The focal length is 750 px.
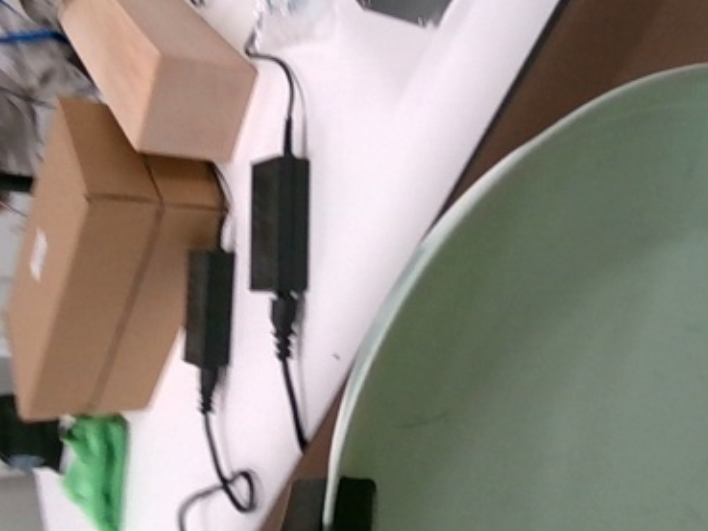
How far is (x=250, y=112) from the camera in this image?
2.150 ft

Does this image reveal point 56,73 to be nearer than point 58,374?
No

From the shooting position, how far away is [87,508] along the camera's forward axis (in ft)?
2.854

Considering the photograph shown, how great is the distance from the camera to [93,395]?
75.4 centimetres

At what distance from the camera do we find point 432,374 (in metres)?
0.152

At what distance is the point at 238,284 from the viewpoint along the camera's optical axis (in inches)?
25.77

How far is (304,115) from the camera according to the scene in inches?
22.92

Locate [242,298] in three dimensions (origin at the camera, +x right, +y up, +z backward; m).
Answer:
(-0.095, -0.028, -0.647)

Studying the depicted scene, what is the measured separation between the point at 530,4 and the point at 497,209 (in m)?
0.293

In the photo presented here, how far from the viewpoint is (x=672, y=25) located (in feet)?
1.057

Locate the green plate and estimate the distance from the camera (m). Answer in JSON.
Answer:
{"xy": [657, 388], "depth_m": 0.168}

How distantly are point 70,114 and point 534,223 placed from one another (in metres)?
0.639

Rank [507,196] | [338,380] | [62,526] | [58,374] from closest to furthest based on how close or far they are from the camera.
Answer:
[507,196] → [338,380] → [58,374] → [62,526]

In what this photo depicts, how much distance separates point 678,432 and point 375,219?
34.2 centimetres

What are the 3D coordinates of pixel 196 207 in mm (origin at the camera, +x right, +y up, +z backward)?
(-138, 51, -658)

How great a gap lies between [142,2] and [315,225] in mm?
325

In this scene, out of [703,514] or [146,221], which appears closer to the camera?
[703,514]

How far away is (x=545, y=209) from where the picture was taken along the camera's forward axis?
5.77 inches
